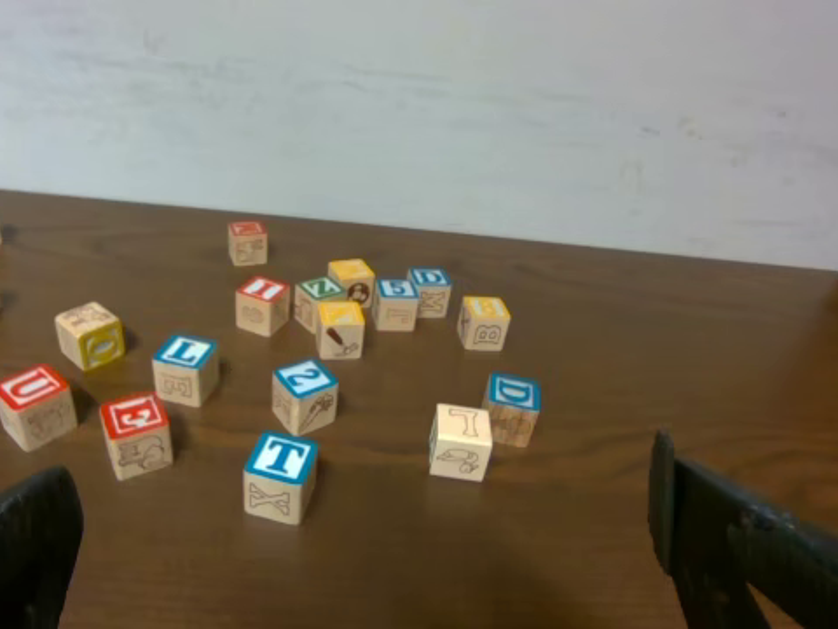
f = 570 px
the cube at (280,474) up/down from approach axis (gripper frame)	114 mm down
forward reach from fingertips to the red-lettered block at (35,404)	178 mm
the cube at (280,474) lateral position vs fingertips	40 mm left
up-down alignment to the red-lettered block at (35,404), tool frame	97 mm down
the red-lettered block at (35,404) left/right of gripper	left
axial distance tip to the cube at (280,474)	144 mm
